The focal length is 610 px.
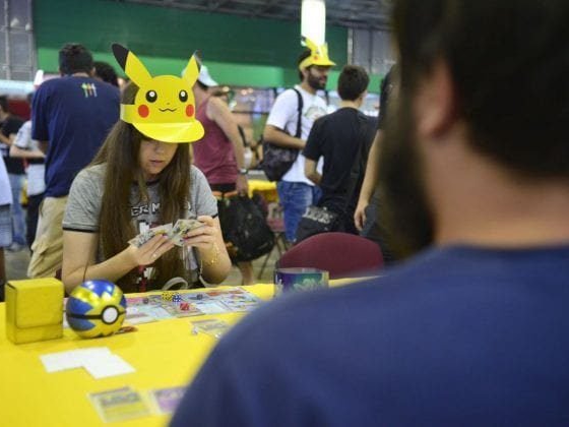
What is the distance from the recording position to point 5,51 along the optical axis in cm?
1076

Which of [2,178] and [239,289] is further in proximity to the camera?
[2,178]

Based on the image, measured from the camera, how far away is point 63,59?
11.3ft

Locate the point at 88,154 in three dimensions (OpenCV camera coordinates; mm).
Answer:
(-1071, -326, 3323)

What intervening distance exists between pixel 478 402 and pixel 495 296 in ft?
0.23

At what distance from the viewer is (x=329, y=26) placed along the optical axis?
533 inches

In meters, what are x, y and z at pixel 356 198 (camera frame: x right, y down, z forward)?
(0.40, -0.08, 3.36)

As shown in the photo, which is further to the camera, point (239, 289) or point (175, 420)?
point (239, 289)

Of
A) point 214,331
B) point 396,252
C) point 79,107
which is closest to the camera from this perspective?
point 396,252

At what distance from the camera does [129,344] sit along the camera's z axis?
4.53ft

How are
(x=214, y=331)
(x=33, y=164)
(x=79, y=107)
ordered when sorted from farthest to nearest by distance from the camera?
(x=33, y=164) > (x=79, y=107) > (x=214, y=331)

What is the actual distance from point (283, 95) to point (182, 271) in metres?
2.11

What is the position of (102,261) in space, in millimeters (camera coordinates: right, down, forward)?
(-618, 164, 2056)

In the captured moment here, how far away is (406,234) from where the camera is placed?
1.77ft

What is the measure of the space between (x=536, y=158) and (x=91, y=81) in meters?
3.29

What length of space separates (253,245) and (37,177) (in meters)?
1.77

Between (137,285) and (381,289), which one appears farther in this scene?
(137,285)

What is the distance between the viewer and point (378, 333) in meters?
0.41

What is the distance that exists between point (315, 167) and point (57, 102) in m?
1.49

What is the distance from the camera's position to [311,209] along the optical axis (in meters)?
3.42

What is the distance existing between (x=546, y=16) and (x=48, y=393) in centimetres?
101

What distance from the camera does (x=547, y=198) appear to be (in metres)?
0.44

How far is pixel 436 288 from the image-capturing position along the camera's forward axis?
424 mm
